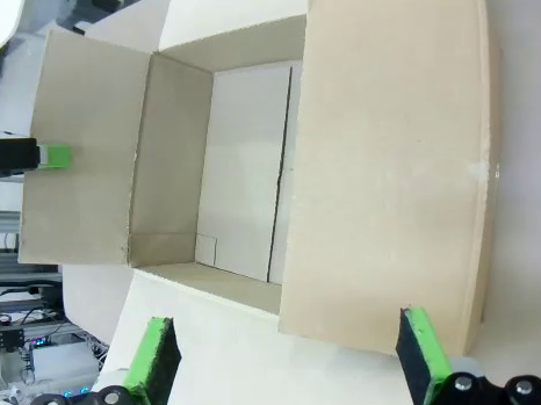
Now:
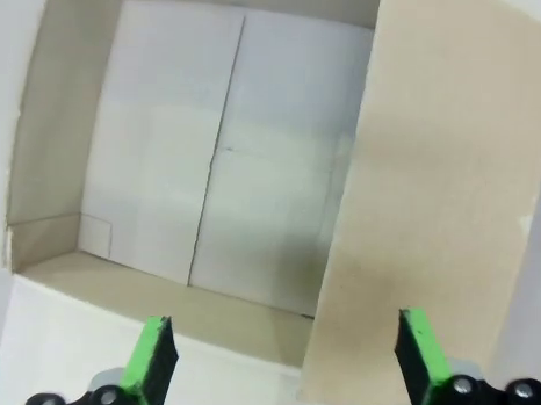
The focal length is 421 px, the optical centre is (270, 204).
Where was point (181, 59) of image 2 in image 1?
[252, 105]
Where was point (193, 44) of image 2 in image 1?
[258, 92]
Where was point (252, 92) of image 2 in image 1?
[303, 122]
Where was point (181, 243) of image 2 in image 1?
[261, 250]
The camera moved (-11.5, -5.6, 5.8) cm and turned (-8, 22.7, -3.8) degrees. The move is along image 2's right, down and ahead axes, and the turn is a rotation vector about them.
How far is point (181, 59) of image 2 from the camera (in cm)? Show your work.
Same point in image 1: (252, 105)
Lens distortion: too large to triangulate
Depth by eye ~ 37.5 cm
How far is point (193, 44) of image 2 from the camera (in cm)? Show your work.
Same point in image 1: (258, 92)
Lens distortion: too large to triangulate
Depth by eye ~ 37.1 cm
